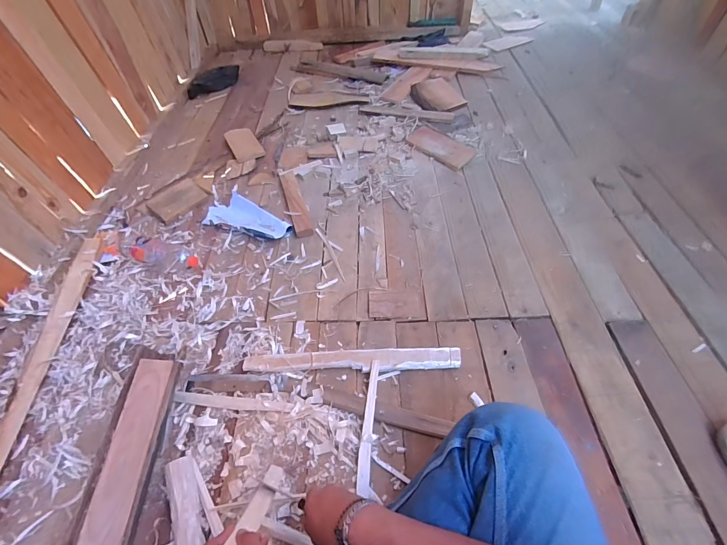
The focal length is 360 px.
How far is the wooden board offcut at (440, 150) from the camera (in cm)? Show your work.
Edge pixels: (412, 132), (469, 162)
Physical size: about 21.9 cm
Size in the image = sqrt((469 - 412)^2 + (162 - 132)^2) = 64 px
Distance = focal length * physical size / size in the image = 360 * 21.9 / 64 = 123.2 cm
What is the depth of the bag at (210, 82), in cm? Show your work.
Edge pixels: (187, 88), (239, 72)
Physical size: about 24.5 cm
Size in the image = sqrt((239 - 187)^2 + (88 - 72)^2) = 54 px
Distance = focal length * physical size / size in the image = 360 * 24.5 / 54 = 163.3 cm
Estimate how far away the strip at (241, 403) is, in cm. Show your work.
Edge pixels: (174, 397), (292, 409)
Physical size: about 23.0 cm
Size in the image = sqrt((292 - 174)^2 + (409 - 397)^2) = 119 px
Distance = focal length * physical size / size in the image = 360 * 23.0 / 119 = 69.6 cm
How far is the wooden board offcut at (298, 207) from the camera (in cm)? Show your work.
Edge pixels: (284, 171), (305, 236)
Physical size: about 20.5 cm
Size in the image = sqrt((305 - 284)^2 + (236 - 171)^2) = 68 px
Distance = focal length * physical size / size in the image = 360 * 20.5 / 68 = 108.5 cm
